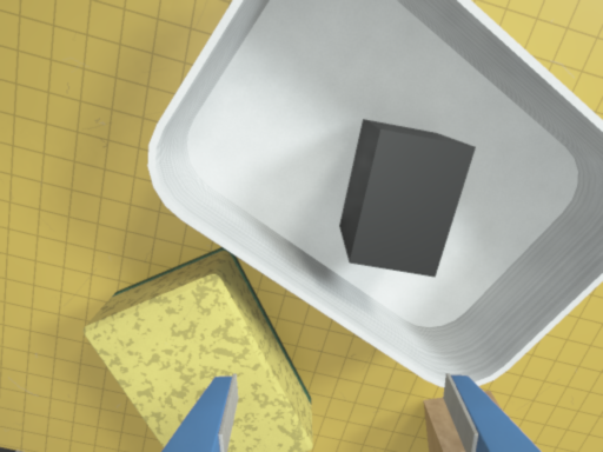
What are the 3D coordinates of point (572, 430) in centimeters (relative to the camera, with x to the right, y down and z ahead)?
(16.4, 12.4, 25.6)

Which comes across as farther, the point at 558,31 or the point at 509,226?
the point at 509,226

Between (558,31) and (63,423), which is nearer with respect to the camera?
(558,31)

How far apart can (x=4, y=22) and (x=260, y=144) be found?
122 mm

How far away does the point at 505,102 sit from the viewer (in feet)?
0.629

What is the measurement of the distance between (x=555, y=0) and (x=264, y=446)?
0.245 meters

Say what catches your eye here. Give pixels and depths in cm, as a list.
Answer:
- block (403, 197): 15.8 cm
- sponge (199, 343): 19.2 cm
- tray (295, 153): 19.9 cm

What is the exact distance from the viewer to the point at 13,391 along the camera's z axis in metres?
0.246

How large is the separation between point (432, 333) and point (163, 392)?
0.139 metres

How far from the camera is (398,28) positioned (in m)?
0.182

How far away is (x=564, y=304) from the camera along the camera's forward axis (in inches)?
6.90

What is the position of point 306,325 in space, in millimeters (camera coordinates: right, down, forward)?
(3, 55, 232)

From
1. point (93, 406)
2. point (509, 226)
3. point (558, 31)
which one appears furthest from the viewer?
point (93, 406)

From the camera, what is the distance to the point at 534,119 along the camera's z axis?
0.635ft

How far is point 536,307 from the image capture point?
0.187 m

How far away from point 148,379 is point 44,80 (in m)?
0.145

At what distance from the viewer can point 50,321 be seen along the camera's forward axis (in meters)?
0.231

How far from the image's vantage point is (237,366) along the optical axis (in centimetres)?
19.7
